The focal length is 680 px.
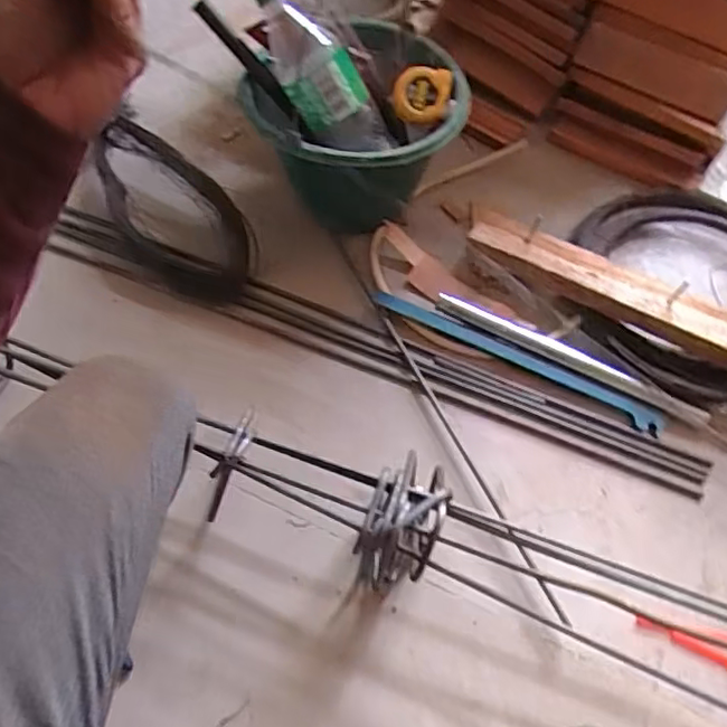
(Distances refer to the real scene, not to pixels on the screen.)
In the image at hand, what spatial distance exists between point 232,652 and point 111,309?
1.393 ft

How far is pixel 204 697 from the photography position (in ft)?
2.164

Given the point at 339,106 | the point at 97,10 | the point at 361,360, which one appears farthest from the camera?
the point at 361,360

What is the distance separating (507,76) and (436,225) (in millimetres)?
268

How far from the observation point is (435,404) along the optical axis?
32.00 inches

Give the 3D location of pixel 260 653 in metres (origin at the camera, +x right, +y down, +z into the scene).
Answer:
(-0.103, 0.289, 0.677)

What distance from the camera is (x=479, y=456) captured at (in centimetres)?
78.9

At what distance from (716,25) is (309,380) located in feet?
2.942

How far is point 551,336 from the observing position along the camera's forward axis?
0.851 metres

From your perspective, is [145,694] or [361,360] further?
[361,360]

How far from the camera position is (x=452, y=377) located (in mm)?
840

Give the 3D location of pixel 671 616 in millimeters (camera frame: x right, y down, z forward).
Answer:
(285, 235, 629)

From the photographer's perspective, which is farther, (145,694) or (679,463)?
(679,463)

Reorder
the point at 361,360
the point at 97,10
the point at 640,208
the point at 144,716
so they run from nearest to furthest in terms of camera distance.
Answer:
1. the point at 97,10
2. the point at 144,716
3. the point at 361,360
4. the point at 640,208

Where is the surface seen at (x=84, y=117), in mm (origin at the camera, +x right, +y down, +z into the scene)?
(-143, -125, 347)

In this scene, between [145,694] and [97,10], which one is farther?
[145,694]

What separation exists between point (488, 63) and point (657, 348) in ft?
1.595

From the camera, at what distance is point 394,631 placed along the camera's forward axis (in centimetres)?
69.2

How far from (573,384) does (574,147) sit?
1.302 ft

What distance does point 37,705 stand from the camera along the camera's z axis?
0.421m

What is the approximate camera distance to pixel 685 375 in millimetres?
808

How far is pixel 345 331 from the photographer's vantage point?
853mm

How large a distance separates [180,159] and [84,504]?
532 mm
